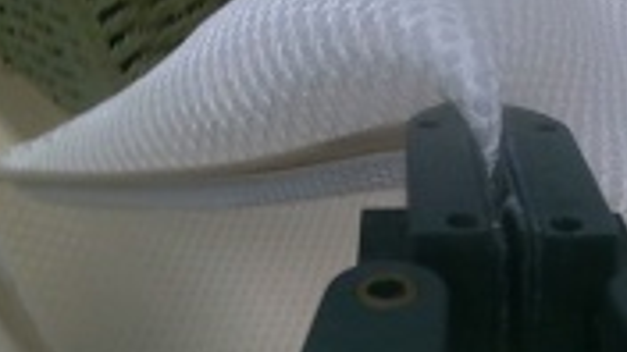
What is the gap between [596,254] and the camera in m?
0.074

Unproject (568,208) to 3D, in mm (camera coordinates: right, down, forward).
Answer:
(27, 3, 79)

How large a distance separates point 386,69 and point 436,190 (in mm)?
49

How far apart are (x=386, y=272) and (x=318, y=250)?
60 mm

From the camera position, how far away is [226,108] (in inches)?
5.58

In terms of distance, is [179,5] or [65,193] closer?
[65,193]

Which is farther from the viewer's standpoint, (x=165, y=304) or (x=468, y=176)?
(x=165, y=304)

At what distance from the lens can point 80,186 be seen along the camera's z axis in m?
0.150

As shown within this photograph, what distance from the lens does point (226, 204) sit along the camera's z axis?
0.141 meters

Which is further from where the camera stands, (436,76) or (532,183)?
(436,76)

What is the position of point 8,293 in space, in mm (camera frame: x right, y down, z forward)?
(-53, 20, 145)

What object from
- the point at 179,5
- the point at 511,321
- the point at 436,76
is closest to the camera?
the point at 511,321

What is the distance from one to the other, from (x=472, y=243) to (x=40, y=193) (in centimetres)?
9.7

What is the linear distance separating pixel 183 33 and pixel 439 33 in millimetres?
159

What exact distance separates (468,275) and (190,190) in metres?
0.075

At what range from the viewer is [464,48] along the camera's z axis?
124 mm

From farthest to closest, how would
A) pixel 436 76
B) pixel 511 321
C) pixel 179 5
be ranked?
pixel 179 5 → pixel 436 76 → pixel 511 321

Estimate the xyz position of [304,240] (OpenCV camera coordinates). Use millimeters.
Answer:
(-1, 11, 135)

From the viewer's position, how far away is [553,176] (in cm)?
8.7

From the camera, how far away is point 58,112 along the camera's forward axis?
0.347 metres

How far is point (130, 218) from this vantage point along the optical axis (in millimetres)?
147

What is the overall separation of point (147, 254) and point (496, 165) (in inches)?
2.82

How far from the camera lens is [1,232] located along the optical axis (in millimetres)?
149
